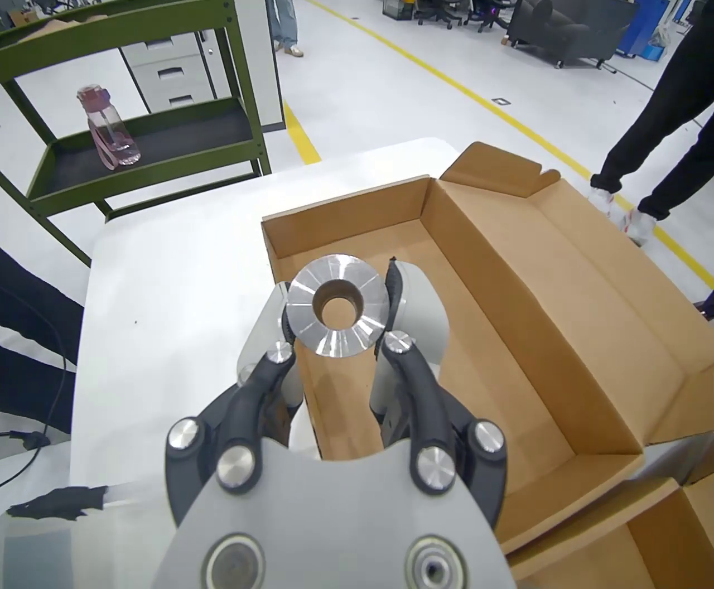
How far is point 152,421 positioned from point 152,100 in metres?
1.854

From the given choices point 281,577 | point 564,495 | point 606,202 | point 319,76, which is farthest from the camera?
point 319,76

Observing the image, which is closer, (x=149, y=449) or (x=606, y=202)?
(x=149, y=449)

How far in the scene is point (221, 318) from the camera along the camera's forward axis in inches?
11.92

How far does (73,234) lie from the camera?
121.7 cm

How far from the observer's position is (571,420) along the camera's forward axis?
0.213 metres

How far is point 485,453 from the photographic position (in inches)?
2.52

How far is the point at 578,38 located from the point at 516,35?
643 mm

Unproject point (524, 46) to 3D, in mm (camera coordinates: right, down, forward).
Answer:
(1834, -2457, 2494)

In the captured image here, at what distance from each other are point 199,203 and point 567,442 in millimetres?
529

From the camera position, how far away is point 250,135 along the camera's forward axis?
0.831 meters

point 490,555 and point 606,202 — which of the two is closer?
point 490,555

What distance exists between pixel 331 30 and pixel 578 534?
12.958ft

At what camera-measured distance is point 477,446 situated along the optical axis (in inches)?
2.59

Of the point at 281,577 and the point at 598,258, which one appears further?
the point at 598,258

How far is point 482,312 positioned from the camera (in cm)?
28.7

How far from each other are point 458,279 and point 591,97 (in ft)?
9.115

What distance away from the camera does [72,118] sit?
1.836 meters

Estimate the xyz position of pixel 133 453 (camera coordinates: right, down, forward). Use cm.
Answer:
(-19.6, 15.5, 23.3)

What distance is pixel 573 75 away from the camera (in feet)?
6.871

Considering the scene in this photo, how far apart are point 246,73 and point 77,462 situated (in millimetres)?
786

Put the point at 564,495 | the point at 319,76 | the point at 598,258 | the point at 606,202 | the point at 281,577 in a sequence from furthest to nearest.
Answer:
1. the point at 319,76
2. the point at 606,202
3. the point at 598,258
4. the point at 564,495
5. the point at 281,577

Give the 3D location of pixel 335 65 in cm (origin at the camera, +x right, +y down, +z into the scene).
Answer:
(-9.7, -187.7, 220.2)
